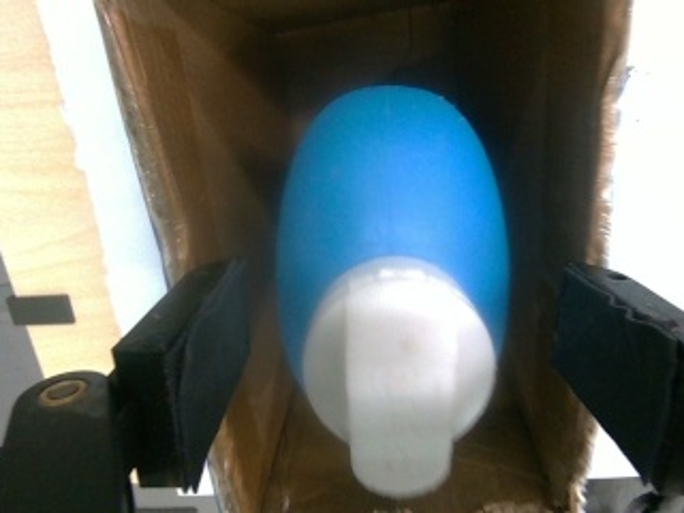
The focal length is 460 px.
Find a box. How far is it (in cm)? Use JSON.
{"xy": [231, 67], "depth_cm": 15.3}
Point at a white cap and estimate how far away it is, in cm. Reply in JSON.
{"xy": [398, 358], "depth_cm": 6.9}
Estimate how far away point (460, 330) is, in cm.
7.1
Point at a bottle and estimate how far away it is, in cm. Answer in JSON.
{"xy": [394, 251], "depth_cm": 7.8}
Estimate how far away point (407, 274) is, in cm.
7.1
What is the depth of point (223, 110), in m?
0.140
